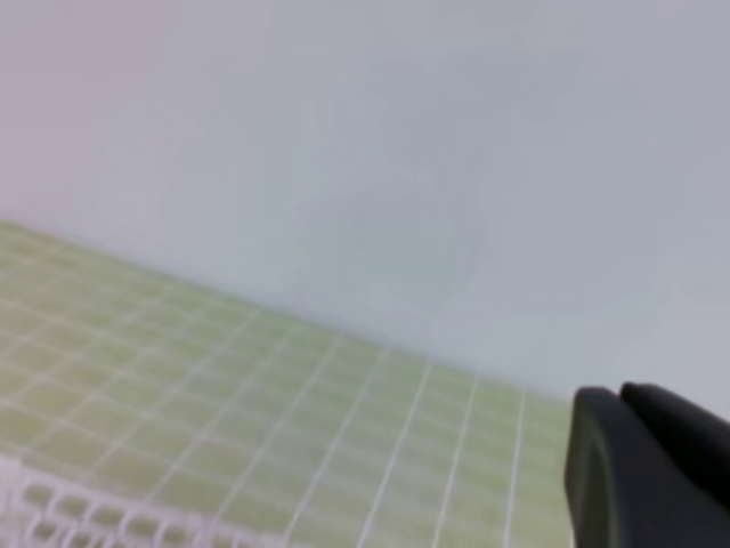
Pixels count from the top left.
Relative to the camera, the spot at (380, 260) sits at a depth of 69 cm.
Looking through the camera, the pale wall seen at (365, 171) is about 65 cm away.
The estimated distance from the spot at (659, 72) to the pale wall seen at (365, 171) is 26 cm.
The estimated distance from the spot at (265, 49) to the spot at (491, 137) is 22 cm.
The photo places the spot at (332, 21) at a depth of 61 cm.
